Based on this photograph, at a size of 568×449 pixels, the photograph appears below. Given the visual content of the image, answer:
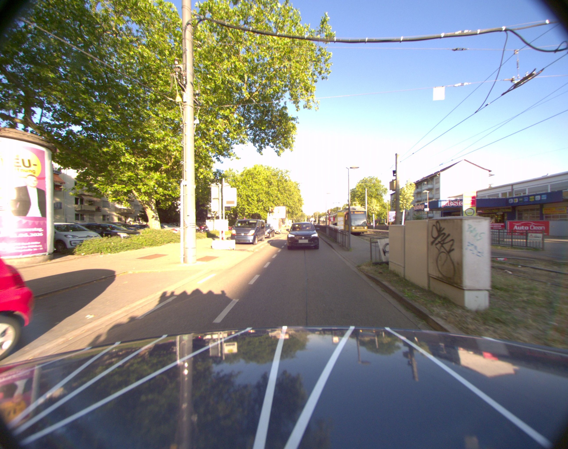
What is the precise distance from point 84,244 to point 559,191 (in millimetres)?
51560

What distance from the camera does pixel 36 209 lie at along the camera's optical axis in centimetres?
638

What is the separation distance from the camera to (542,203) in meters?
31.9

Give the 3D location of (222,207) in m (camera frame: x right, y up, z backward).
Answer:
(-3.96, 1.18, -12.55)

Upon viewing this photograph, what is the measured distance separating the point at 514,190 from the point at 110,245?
5728cm

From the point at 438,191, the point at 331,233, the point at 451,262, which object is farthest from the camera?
the point at 438,191

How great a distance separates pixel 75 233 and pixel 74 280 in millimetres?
6565

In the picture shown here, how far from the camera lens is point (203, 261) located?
28.2 ft

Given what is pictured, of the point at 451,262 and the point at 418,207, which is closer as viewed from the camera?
the point at 451,262

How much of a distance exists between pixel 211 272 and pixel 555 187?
49815mm

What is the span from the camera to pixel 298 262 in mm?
8554

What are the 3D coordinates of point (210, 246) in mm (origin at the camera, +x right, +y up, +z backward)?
(-5111, -1334, -13691)

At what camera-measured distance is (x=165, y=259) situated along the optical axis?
28.6 feet

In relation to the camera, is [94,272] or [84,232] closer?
[94,272]

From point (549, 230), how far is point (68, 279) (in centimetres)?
4850

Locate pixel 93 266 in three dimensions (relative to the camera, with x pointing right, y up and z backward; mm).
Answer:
(-6841, -1401, -7106)

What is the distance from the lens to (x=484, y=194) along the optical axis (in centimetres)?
4289

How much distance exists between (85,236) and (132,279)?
673 centimetres

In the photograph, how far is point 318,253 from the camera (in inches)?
419

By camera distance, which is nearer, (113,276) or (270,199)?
(113,276)

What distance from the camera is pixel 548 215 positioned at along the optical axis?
35918 mm

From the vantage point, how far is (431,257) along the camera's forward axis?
363cm

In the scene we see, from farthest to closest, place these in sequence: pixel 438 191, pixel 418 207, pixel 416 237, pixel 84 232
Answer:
pixel 438 191, pixel 418 207, pixel 84 232, pixel 416 237
